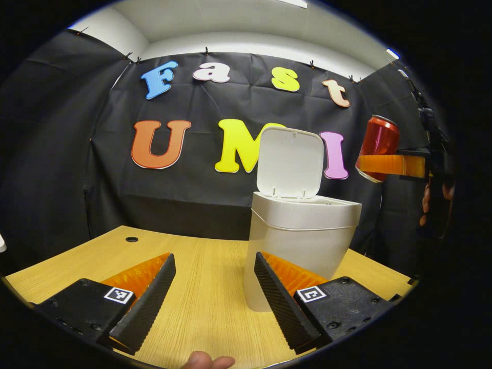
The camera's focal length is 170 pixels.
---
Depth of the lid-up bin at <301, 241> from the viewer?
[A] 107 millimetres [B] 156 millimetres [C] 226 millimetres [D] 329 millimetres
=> [C] 226 millimetres
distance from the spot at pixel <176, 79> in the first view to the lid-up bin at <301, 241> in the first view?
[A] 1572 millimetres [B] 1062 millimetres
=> [B] 1062 millimetres
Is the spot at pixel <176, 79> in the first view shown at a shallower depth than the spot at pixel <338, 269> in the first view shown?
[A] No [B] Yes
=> [A] No
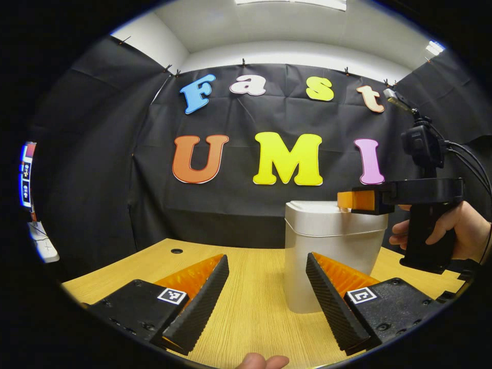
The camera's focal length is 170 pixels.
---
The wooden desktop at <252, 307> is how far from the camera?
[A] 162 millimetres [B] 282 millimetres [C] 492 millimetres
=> [B] 282 millimetres
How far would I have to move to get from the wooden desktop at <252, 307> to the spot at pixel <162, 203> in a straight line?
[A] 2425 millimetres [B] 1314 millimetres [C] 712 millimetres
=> [C] 712 millimetres
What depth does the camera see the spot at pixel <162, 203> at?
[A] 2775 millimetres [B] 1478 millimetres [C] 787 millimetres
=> [C] 787 millimetres
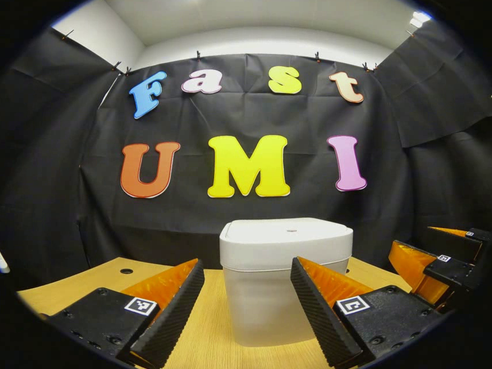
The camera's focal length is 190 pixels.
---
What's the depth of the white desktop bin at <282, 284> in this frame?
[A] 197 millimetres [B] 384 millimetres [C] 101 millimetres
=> [A] 197 millimetres
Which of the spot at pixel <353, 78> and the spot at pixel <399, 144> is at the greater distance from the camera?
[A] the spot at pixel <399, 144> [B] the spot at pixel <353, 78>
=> [B] the spot at pixel <353, 78>
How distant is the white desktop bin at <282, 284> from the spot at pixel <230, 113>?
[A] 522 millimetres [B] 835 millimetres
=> [B] 835 millimetres
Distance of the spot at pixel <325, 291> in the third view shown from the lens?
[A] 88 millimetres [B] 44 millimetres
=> [A] 88 millimetres
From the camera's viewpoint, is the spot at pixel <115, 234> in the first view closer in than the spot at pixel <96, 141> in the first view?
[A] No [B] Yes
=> [B] Yes
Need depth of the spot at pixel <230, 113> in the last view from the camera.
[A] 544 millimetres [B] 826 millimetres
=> [B] 826 millimetres
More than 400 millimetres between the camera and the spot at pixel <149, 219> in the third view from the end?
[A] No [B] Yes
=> [B] Yes
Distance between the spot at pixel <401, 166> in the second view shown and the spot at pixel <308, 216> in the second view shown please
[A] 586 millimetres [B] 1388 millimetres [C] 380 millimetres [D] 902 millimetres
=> [D] 902 millimetres
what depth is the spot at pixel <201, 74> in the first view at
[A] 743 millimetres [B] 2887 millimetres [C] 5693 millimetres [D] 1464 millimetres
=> [A] 743 millimetres
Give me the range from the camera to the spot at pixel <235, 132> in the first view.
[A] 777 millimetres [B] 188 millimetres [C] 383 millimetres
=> [A] 777 millimetres
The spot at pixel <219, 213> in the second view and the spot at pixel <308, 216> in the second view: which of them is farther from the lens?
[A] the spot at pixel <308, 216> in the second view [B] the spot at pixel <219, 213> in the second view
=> [B] the spot at pixel <219, 213> in the second view
